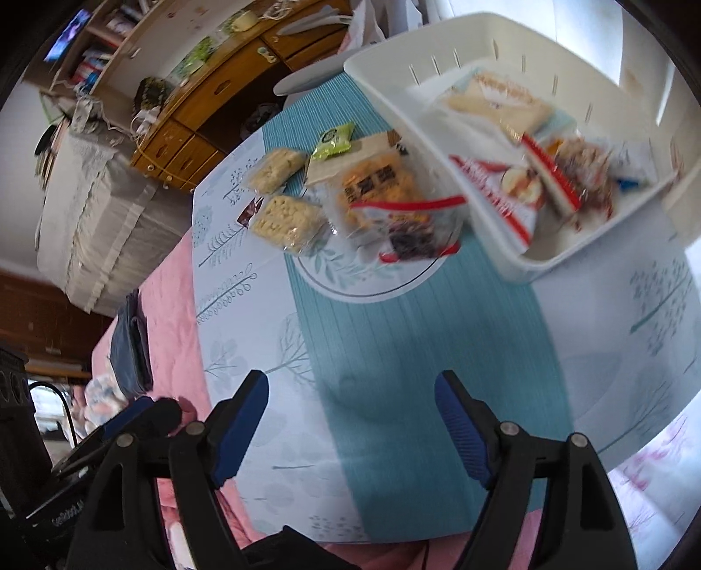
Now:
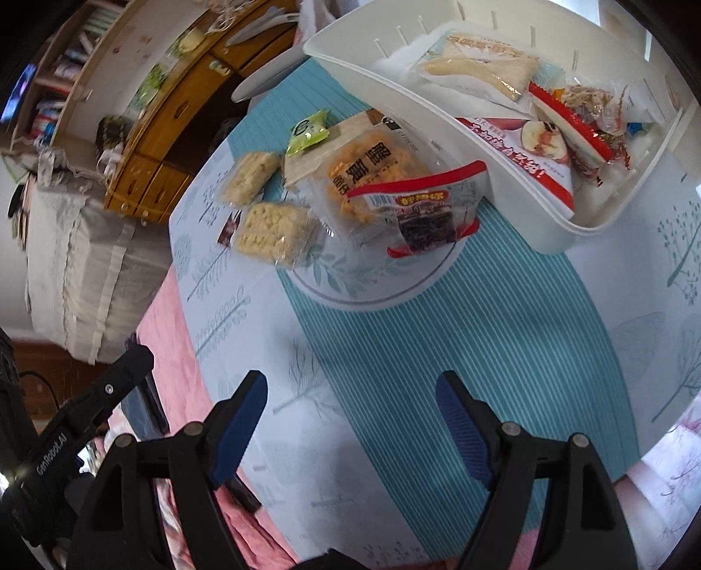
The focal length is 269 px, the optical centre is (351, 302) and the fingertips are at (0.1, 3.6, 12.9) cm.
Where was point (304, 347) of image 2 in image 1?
[294, 325]
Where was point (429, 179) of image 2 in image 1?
[417, 204]
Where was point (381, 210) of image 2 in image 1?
[375, 221]
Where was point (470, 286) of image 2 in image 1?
[441, 298]
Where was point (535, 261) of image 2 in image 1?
[500, 287]
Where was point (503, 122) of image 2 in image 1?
[490, 165]
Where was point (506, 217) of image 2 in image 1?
[481, 245]
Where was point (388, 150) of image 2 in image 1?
[393, 172]
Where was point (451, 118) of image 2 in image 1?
[445, 157]
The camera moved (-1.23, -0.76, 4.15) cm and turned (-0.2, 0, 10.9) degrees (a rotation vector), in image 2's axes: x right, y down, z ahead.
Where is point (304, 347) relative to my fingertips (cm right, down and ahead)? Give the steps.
In image 1: (294, 325)
Lens distortion: small
With the camera's turn undone = (294, 325) rotated by (0.2, 0, -10.9) degrees = (299, 334)
Shift in y = 334 − 347 = -13 px
Pixels from centre = 334 − 302 = 32 px
Depth = (focal length × move down − pixels from centre × move ahead) ÷ shift = (269 × (-0.76) − 32 × 4.15) ÷ (-13) = (-204.44 − 132.8) ÷ (-13) = -337.24 ÷ (-13) = 25.9 cm
Right of the camera = (x − centre x) × depth ÷ focal length = (304 − 351) × 25.9 ÷ 269 = -4.5 cm
Down from the camera = (y − centre y) × depth ÷ focal length = (347 − 302) × 25.9 ÷ 269 = 4.3 cm
From the fingertips = (right, down, depth) − fingertips = (-4.5, 4.3, 25.9) − (0.1, 3.6, 12.9) = (-4.6, 0.7, 13.0) cm
Would closing now pinch that exact spot? no
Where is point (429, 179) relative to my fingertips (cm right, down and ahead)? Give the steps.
In image 1: (417, 204)
Lens distortion: too large to triangulate
Estimated depth ≈ 13.7 cm
Right of the camera ≈ 4.4 cm
Down from the camera ≈ -7.0 cm
From the fingertips = (right, down, depth) − fingertips = (4.4, -7.0, 13.7) − (0.1, 3.6, 12.9) = (4.3, -10.6, 0.8) cm
Would closing now pinch that exact spot? no
